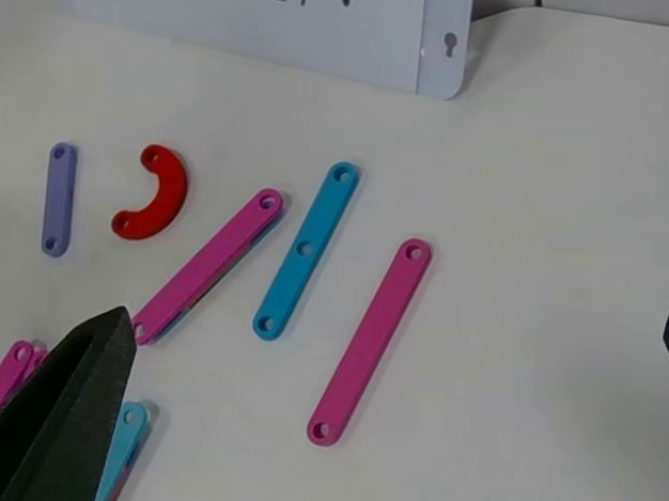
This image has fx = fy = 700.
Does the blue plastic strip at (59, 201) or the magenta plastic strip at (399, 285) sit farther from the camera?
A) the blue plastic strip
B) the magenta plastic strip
A) the blue plastic strip
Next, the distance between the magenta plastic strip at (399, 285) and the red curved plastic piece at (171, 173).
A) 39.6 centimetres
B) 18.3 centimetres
B) 18.3 centimetres
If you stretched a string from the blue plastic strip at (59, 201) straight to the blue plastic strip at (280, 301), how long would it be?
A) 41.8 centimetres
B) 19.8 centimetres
B) 19.8 centimetres
